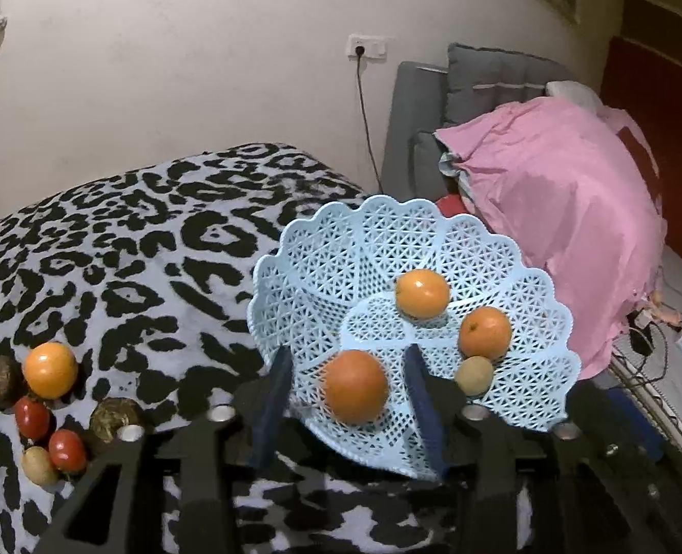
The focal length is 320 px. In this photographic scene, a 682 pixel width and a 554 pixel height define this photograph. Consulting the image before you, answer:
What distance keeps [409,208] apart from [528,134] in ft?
3.54

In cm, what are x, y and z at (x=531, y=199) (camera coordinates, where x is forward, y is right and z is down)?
(85.7, 60.8, -24.8)

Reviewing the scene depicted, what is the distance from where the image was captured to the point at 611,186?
2.126 feet

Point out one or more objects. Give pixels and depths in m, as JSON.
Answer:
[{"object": "large orange", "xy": [355, 390], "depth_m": 0.142}, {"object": "light blue lattice basket", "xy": [454, 242], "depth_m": 0.261}, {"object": "leopard-print bedspread", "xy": [147, 242], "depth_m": 0.262}, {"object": "brownish-green fruit", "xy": [475, 375], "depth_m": 0.184}]

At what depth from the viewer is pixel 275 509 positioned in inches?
5.11

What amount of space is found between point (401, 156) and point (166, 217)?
1173 mm

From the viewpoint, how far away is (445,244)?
0.26 metres

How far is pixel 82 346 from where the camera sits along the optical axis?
0.17 metres

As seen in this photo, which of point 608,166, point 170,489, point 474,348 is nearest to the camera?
point 170,489

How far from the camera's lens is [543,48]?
1.32 m

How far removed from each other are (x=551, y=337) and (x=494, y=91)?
1.33 m

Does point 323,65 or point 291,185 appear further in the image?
point 323,65

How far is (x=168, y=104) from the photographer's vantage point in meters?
0.81

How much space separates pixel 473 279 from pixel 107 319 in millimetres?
302

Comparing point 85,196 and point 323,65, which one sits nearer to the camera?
point 85,196

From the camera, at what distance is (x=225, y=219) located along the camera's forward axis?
0.996ft

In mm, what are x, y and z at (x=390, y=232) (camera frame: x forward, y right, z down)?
(263, 42, -38)

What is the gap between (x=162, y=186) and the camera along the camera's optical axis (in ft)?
1.14
